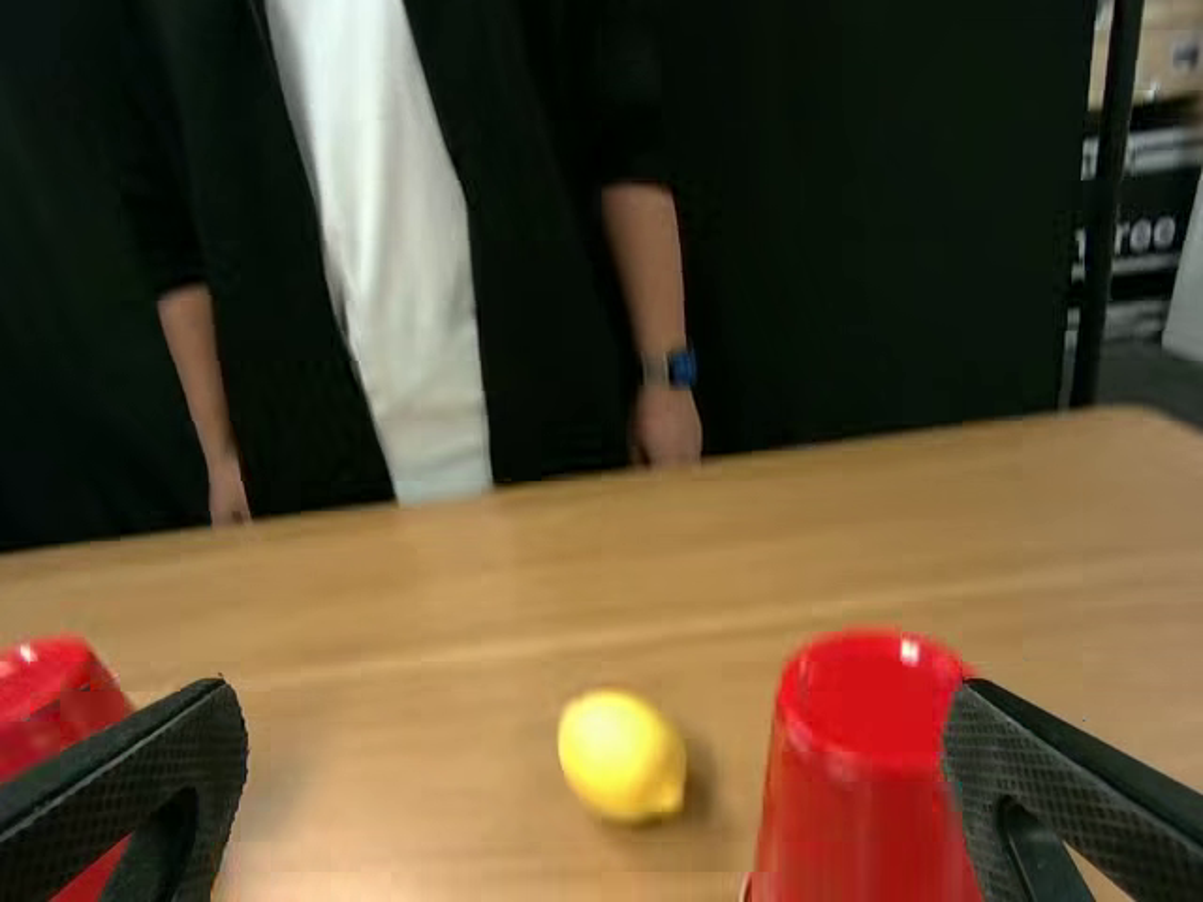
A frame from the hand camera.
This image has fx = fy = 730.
Is the small yellow lemon wider than 0.02 m across? (yes/no)
=> yes
Compared with the red plastic cup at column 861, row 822, is the small yellow lemon further right or left in the photo?
=> left
If the robot picked up the red plastic cup and set it down at the small yellow lemon, would the object move farther from the camera or closer to the camera?
=> farther
